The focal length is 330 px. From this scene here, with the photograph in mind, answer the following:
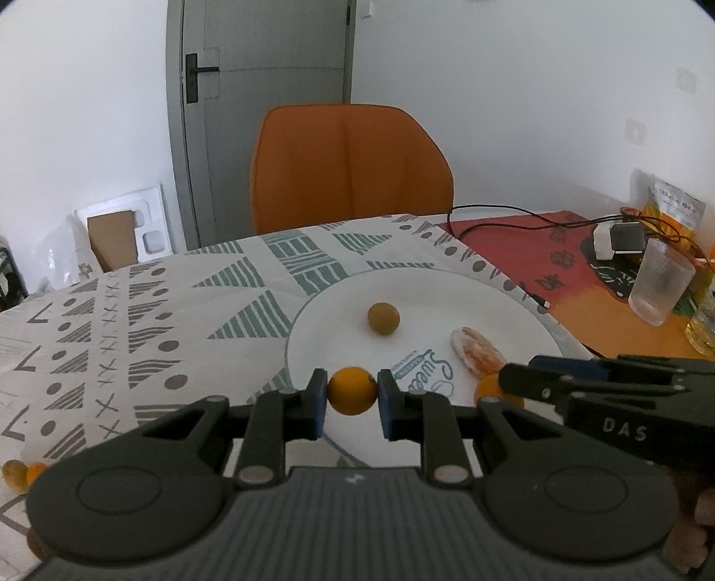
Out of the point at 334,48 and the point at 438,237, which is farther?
the point at 334,48

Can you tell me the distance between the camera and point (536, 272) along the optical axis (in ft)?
1.348

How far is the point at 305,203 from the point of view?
641 millimetres

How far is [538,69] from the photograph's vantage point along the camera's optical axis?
0.628 m

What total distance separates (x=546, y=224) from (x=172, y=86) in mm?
1481

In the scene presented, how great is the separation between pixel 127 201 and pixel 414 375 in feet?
5.096

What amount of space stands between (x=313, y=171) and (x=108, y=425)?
591mm

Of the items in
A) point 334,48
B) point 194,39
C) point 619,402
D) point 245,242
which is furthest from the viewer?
point 334,48

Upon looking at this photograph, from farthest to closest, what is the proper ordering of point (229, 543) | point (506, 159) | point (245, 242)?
point (506, 159)
point (245, 242)
point (229, 543)

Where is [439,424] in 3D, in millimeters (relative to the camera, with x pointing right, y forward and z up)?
(23, 82, -33)

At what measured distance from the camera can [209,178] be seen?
1.394 m

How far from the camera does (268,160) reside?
57.0 cm

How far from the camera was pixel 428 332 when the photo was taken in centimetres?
28.4

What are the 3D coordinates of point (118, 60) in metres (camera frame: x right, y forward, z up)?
(-1.010, 0.860, 1.024)

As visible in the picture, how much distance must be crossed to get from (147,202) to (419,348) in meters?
1.514

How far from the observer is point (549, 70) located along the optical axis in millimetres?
601

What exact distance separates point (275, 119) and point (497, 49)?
0.703 metres

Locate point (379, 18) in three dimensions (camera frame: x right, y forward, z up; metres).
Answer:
(0.108, 1.084, 1.245)

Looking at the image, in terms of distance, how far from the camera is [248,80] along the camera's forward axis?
1212 mm

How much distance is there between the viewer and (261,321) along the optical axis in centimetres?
29.0

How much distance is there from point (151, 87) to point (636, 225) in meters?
1.693

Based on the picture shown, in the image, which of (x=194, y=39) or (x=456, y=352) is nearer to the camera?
(x=456, y=352)

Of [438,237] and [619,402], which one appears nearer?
[619,402]
